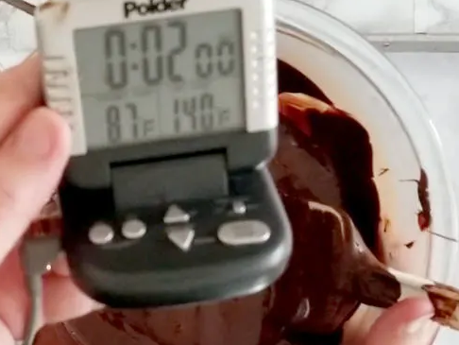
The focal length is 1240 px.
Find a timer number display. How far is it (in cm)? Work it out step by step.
Location: (161, 78)
Edge pixels: (81, 94), (242, 61)
Size in pixels = √((242 - 81)² + (94 - 61)²) = 164 px
Real size ≈ 5.6 cm
Distance from the camera = focal length · real size / size in pixels = 1240 · 5.6 / 164 = 42.3 cm
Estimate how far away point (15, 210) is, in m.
0.422
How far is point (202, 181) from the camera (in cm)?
43.9
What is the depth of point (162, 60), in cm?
42.0
